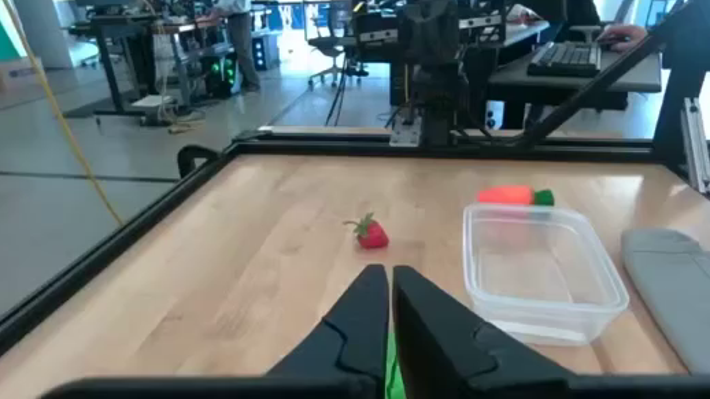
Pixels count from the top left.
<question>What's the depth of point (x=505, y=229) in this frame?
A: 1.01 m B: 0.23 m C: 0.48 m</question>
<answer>C</answer>
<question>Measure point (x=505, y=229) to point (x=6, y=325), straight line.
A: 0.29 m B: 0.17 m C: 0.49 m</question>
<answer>C</answer>
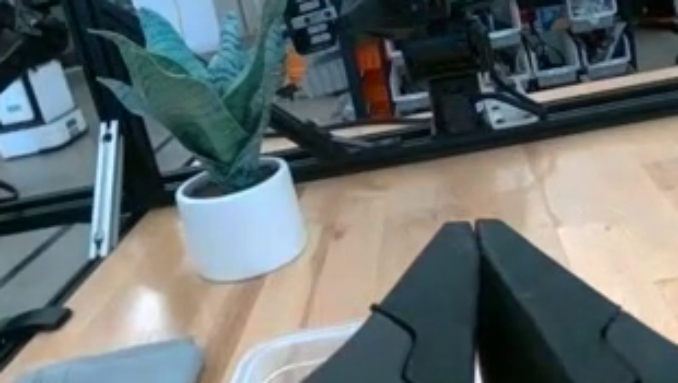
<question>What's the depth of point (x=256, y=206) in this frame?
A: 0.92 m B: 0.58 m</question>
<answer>B</answer>
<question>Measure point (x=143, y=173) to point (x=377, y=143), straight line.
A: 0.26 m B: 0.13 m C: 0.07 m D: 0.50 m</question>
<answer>A</answer>
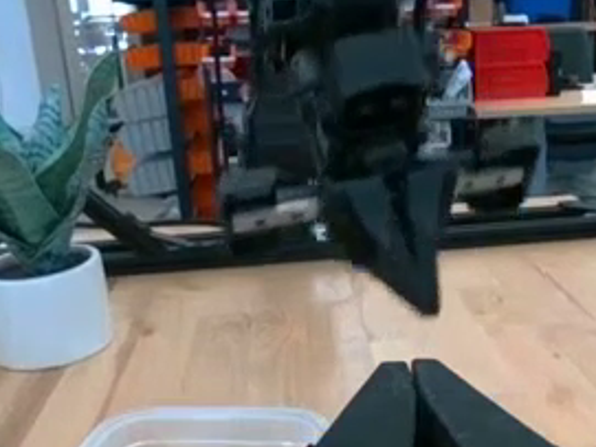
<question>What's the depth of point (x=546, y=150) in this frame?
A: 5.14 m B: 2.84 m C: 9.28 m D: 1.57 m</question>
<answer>B</answer>
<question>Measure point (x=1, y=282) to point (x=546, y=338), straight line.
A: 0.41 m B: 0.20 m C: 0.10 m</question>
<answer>A</answer>
